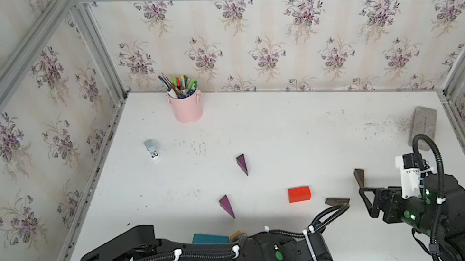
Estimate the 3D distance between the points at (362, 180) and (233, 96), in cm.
55.3
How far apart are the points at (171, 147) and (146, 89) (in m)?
0.302
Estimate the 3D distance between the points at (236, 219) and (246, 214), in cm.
3.0
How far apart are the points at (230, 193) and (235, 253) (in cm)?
46.4
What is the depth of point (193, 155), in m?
1.055
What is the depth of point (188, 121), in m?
1.144
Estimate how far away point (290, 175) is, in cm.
101.0
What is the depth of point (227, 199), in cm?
94.3
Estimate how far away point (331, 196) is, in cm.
96.1
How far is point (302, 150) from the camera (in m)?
1.086
